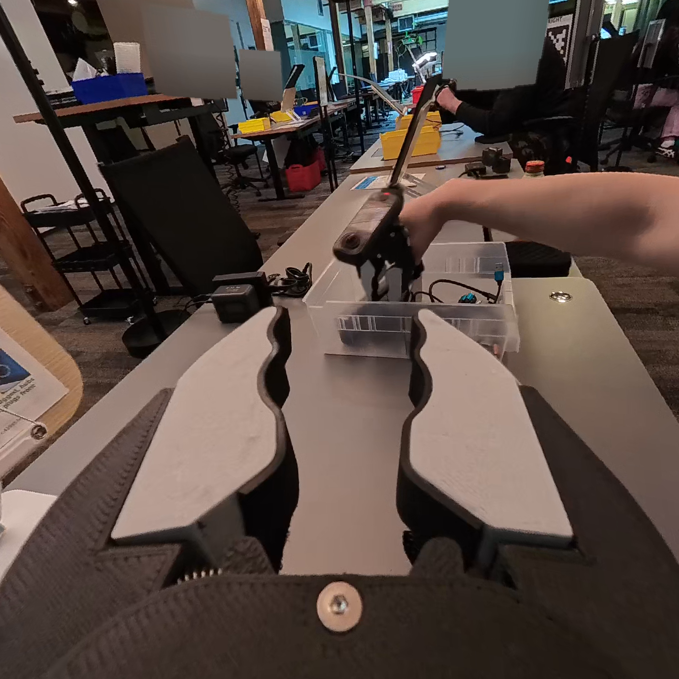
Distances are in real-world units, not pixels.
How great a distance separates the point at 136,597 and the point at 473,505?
53 millimetres

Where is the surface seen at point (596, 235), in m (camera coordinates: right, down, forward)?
(0.272, -0.111, 0.399)

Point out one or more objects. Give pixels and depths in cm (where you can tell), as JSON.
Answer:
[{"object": "black power adapter", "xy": [235, 294], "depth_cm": 70.7}, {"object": "black chair", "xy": [186, 217], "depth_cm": 102.8}, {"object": "grey table", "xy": [564, 376], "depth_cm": 49.0}, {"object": "bin", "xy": [404, 324]}, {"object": "white stand", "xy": [6, 519], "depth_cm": 43.3}]

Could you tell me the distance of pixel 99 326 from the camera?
2450 mm

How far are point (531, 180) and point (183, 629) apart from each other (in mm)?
508

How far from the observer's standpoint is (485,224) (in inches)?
19.04

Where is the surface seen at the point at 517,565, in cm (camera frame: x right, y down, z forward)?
(2.7, 3.4, 5.7)

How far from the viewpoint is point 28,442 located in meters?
0.325

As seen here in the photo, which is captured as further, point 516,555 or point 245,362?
point 245,362

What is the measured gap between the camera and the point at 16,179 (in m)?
4.163

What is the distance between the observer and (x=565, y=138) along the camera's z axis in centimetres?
183.0

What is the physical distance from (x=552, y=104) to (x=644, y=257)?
1.816 metres

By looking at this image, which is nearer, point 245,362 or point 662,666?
point 662,666

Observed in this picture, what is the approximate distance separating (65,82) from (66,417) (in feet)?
20.309

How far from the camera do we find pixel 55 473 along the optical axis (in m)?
0.486

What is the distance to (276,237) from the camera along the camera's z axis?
339.0cm

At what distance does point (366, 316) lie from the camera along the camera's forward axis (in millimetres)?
542
